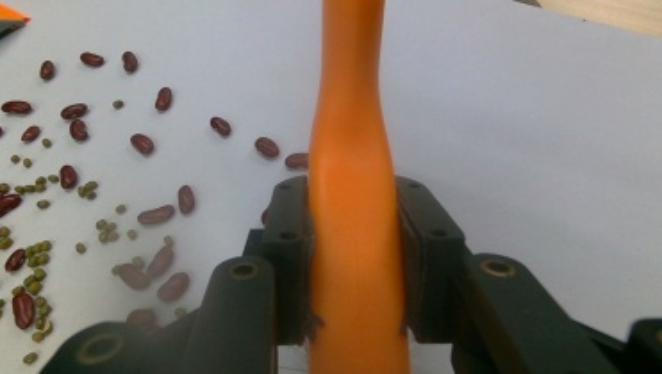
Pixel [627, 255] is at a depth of 17.3 cm.
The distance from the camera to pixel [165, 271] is 17.2 cm.
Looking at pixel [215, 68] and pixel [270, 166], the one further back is pixel [215, 68].
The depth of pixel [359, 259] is 8.2 cm.
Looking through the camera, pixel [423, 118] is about 21.3 cm away.
